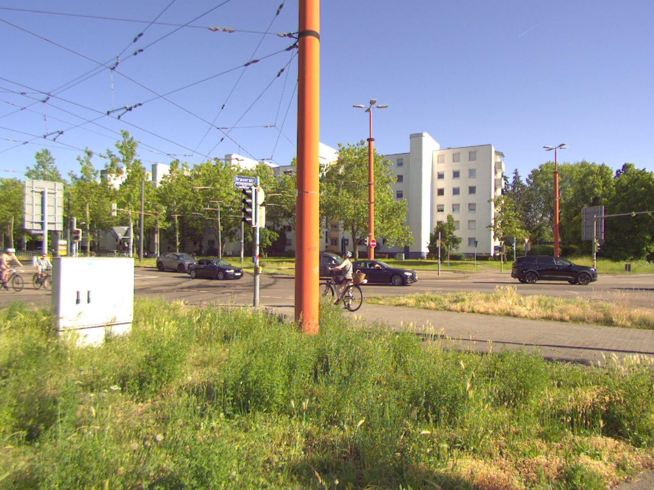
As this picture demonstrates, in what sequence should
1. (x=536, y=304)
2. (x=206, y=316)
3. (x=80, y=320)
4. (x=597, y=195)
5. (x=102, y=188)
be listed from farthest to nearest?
1. (x=597, y=195)
2. (x=102, y=188)
3. (x=536, y=304)
4. (x=206, y=316)
5. (x=80, y=320)

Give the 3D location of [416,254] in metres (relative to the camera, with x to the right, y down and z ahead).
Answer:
(14.96, 1.53, 70.54)

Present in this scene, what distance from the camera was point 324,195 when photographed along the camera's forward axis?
5363cm

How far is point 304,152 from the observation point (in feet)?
25.0

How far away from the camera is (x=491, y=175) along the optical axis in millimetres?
71941

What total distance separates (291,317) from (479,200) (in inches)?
2671

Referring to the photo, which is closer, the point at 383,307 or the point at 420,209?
the point at 383,307

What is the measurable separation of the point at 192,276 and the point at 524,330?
23.1 metres

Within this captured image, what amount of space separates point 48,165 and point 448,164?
197ft

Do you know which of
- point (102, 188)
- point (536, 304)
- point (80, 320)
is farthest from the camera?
point (102, 188)

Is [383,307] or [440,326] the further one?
[383,307]

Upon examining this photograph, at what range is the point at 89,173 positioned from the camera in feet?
165

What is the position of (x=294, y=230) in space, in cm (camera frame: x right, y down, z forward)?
(-58, -26, 765)

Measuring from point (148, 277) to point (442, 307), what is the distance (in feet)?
67.9

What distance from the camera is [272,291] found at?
1722cm

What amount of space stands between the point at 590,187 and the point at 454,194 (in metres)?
25.3

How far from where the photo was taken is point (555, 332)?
8.17m

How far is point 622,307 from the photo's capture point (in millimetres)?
9826

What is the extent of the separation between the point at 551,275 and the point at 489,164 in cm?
4872

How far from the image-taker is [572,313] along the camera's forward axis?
1032 cm

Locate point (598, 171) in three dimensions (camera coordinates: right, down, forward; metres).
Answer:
(48.84, -12.64, 75.68)

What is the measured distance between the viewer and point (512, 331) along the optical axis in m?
8.17

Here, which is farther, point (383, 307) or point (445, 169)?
point (445, 169)
